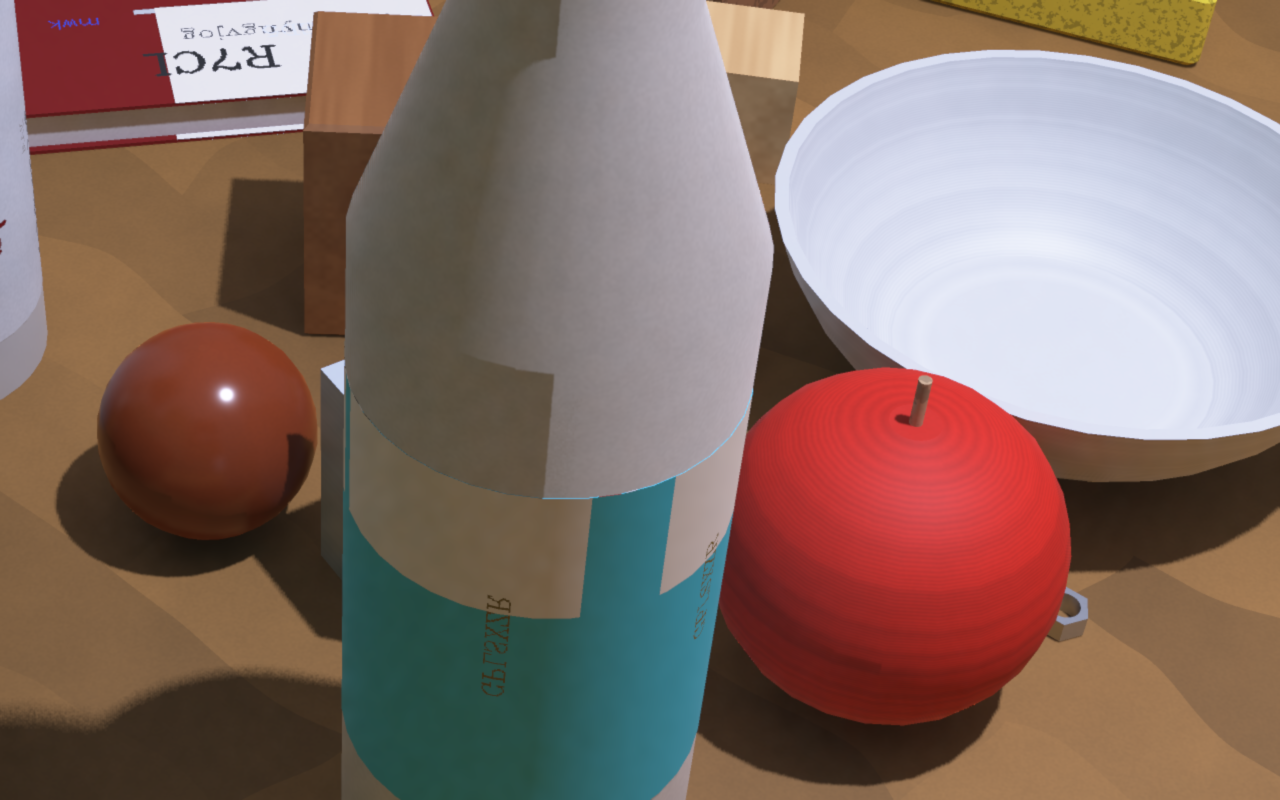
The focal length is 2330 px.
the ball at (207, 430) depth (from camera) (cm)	43.8
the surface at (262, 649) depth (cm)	44.6
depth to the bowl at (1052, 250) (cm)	55.4
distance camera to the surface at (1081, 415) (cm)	51.3
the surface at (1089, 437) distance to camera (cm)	45.2
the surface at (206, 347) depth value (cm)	44.5
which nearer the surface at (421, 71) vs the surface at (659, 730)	surface at (421, 71)
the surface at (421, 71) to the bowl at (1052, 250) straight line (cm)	28.0
